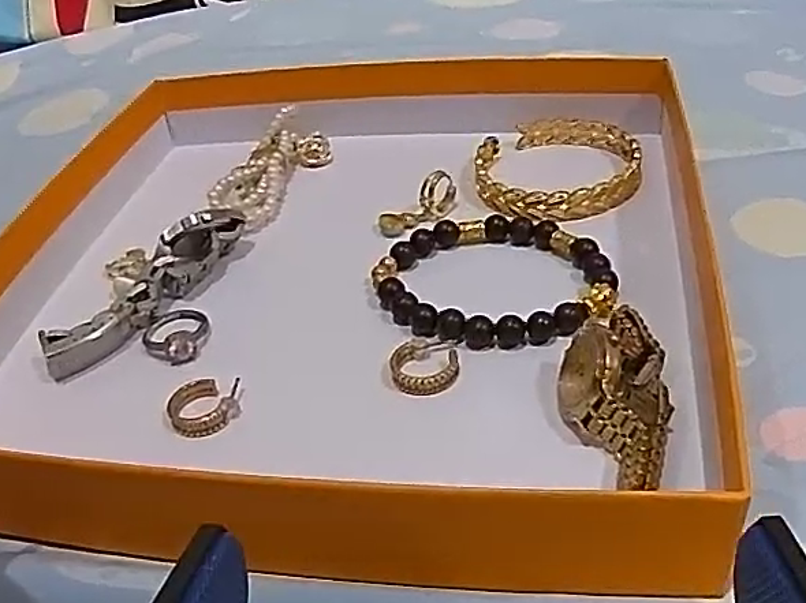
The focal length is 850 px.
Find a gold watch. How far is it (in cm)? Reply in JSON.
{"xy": [609, 384], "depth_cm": 18.8}
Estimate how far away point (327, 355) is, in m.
0.224
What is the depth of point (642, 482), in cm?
17.3
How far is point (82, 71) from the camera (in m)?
0.430
